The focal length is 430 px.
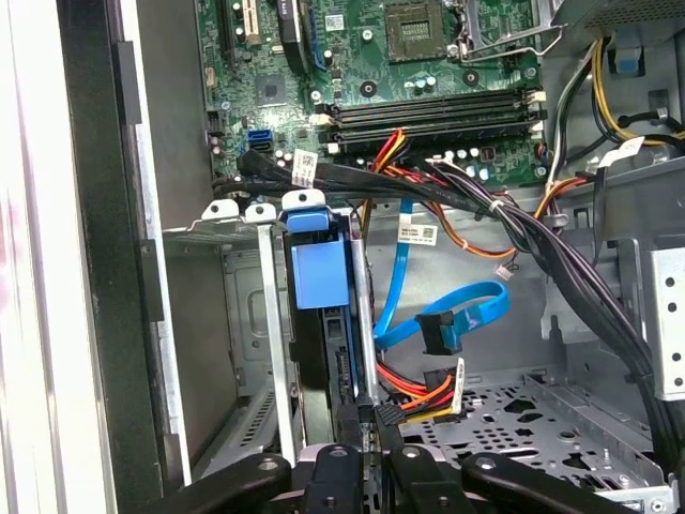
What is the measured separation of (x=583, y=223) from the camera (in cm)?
25.6

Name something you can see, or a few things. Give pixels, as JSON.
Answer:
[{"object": "blue wire", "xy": [444, 332]}]

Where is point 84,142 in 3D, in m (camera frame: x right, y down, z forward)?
(-0.095, -0.044, 0.157)

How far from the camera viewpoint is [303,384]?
180 mm

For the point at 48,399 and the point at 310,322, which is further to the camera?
the point at 48,399

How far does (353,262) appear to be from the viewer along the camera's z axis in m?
0.18

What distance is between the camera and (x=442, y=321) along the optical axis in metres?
0.20

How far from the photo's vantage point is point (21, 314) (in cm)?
33.7

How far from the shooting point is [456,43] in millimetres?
307

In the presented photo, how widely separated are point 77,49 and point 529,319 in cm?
32.5

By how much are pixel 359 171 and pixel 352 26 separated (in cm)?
14.0

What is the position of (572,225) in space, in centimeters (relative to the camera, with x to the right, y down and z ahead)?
(14.9, -2.3, 27.0)

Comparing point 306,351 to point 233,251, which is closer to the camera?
point 306,351

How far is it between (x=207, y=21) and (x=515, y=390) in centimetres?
35.5

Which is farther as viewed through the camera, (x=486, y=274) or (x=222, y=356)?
(x=486, y=274)

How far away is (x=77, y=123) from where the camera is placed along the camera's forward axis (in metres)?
0.16

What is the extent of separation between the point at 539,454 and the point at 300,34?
0.869 ft

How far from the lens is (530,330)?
0.33 metres
